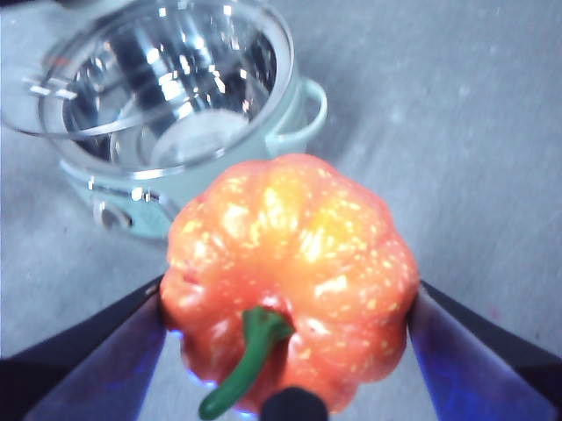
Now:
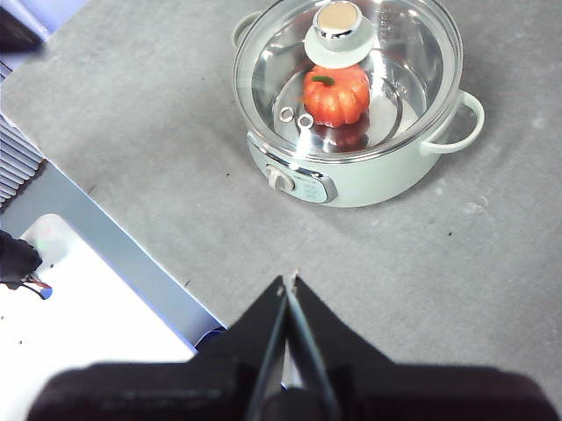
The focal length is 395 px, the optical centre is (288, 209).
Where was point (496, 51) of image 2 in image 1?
[343, 58]
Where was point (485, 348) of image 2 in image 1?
hidden
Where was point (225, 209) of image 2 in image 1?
[63, 272]
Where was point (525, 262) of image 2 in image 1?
[415, 259]
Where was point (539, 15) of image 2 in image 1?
[377, 20]
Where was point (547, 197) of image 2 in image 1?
[421, 187]
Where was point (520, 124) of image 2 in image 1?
[379, 121]
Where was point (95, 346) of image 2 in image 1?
out of view
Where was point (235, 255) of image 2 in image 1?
hidden
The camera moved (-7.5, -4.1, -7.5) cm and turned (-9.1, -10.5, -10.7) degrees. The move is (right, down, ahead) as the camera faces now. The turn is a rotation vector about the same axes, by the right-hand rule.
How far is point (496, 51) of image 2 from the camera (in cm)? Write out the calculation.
In image 1: (343, 58)
Lens distortion: small
Corrected for the turn = (343, 58) rotated by (9.1, 10.5, 10.7) degrees = (465, -7)
Shift in y = -7 - 51 = -58 px
Pixels from centre = -7 - 209 = -216 px
Depth = (focal length * move down - pixels from centre * move ahead) / shift = (395 * (-4.1) - (-216) * (-7.5)) / (-58) = (-1619.5 - 1620) / (-58) = -3239.5 / (-58) = 55.9 cm
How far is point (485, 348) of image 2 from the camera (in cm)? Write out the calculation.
In image 1: hidden, so can't triangulate
Depth by eye ~ 41.9 cm
